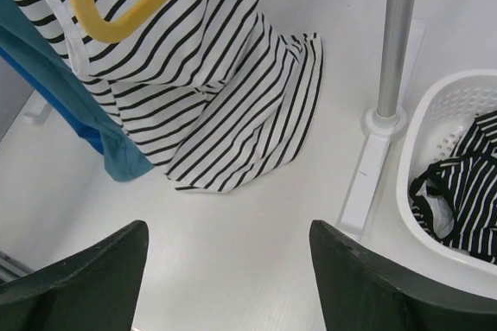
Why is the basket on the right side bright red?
The basket on the right is actually white, not red.

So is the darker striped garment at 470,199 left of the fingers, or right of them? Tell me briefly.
Relative to the end effector, the darker striped garment at 470,199 falls on the right.

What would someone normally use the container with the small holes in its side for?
Holding laundry

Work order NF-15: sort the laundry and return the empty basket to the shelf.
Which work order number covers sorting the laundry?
The work order number is NF-15.

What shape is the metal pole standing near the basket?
It is a long, straight cylinder.

